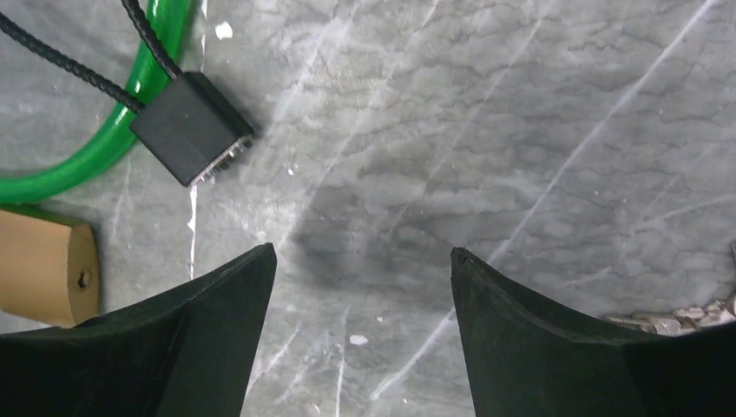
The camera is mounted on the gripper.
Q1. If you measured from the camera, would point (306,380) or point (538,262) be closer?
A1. point (538,262)

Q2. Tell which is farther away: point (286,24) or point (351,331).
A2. point (351,331)

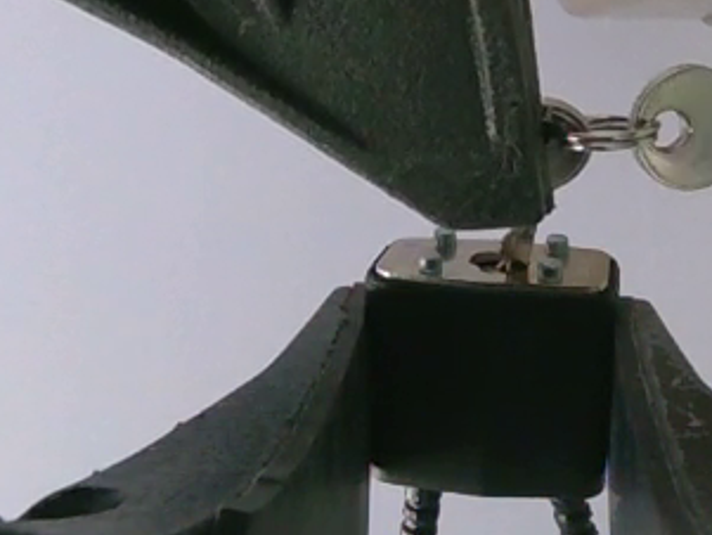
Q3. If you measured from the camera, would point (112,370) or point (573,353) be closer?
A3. point (573,353)

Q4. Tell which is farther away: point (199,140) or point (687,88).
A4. point (199,140)

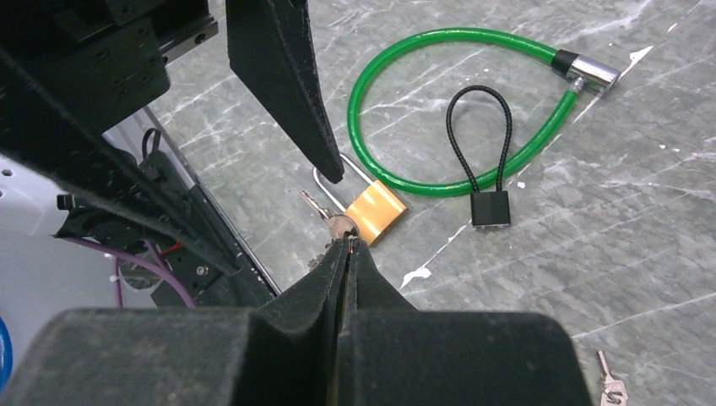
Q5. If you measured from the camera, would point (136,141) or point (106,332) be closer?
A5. point (106,332)

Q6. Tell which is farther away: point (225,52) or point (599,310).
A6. point (225,52)

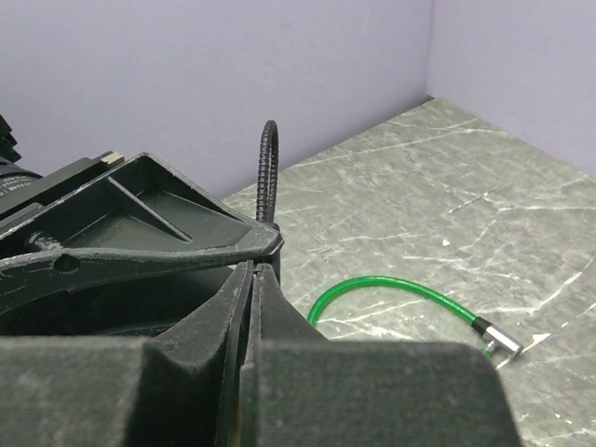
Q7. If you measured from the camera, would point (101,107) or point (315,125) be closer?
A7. point (101,107)

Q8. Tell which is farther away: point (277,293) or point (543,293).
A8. point (543,293)

